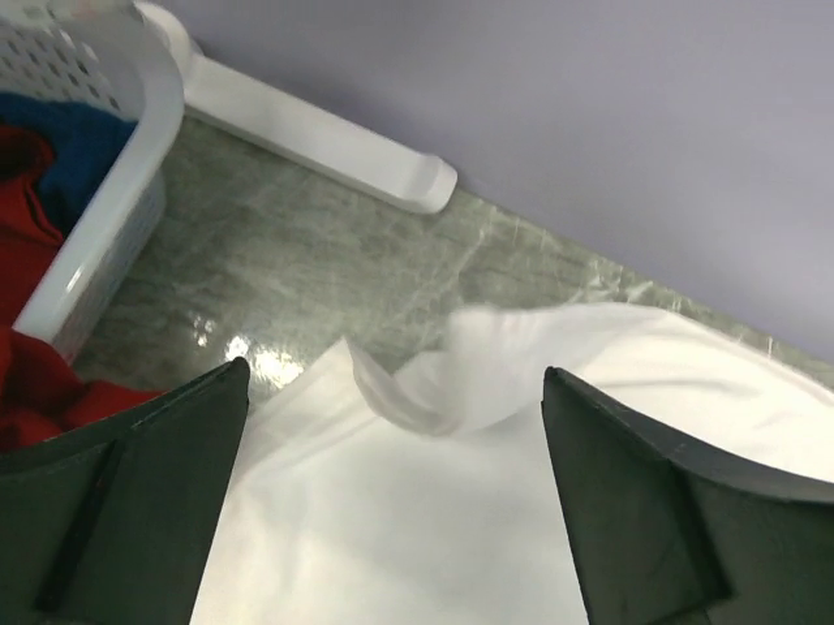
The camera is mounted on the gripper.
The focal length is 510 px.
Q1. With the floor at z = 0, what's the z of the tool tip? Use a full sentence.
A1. The tool tip's height over the floor is 14.1 cm.

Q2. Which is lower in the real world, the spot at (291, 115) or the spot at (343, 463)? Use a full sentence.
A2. Of the spot at (291, 115) and the spot at (343, 463), the spot at (343, 463) is lower.

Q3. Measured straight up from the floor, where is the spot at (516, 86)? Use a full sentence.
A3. The spot at (516, 86) is 9.4 cm above the floor.

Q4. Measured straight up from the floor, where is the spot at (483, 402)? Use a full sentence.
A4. The spot at (483, 402) is 0.0 cm above the floor.

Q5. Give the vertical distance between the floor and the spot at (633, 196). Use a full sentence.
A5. Relative to the floor, the height of the spot at (633, 196) is 6.1 cm.

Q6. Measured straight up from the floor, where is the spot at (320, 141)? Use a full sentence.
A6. Measured up from the floor, the spot at (320, 141) is at 2.1 cm.

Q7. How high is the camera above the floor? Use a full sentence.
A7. The camera is 29.1 cm above the floor.

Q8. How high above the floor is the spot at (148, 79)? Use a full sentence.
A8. Relative to the floor, the height of the spot at (148, 79) is 10.0 cm.

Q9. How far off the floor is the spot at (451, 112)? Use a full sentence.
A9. Relative to the floor, the height of the spot at (451, 112) is 5.6 cm.

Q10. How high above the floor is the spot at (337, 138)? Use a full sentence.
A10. The spot at (337, 138) is 2.2 cm above the floor.

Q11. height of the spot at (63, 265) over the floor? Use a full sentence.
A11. The spot at (63, 265) is 10.5 cm above the floor.

